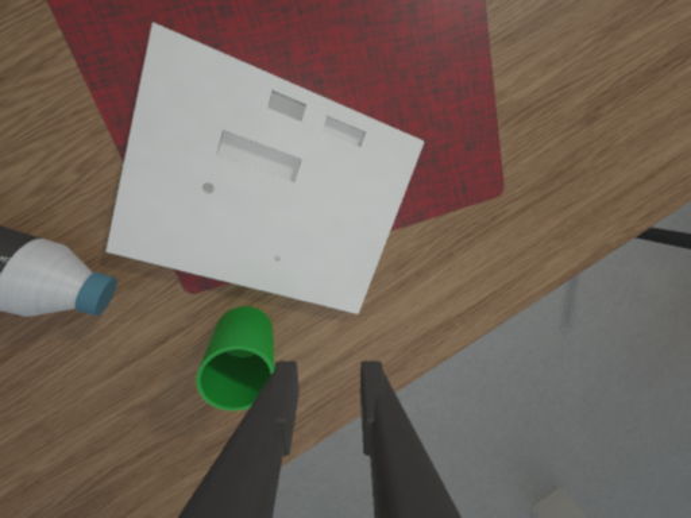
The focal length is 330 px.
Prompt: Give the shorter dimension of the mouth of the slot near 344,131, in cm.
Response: 1.3cm

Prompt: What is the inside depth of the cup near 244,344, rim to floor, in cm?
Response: 6.6cm

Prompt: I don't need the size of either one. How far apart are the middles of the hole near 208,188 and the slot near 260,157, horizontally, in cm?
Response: 4.6cm

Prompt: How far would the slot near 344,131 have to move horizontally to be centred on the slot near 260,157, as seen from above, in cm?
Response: 6.9cm

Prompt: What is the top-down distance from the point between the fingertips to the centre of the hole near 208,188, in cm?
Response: 7.9cm

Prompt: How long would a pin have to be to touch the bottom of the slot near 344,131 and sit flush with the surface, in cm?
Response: 0.6cm

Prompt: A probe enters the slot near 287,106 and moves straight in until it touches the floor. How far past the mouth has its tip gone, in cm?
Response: 1.0cm

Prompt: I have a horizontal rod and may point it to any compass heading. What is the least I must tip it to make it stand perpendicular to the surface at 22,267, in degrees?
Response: 55 degrees

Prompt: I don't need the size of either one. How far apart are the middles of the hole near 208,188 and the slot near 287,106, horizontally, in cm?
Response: 8.7cm

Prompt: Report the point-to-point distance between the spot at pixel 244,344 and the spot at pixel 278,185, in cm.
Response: 12.5cm

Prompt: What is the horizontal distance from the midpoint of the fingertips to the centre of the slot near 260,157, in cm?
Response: 7.4cm

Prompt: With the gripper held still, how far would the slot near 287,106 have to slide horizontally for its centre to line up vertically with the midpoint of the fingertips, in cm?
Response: 10.7cm

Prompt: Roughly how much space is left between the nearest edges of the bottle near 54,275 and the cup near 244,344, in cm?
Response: 8.1cm

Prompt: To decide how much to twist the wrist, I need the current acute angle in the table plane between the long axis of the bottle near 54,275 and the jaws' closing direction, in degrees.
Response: 24 degrees

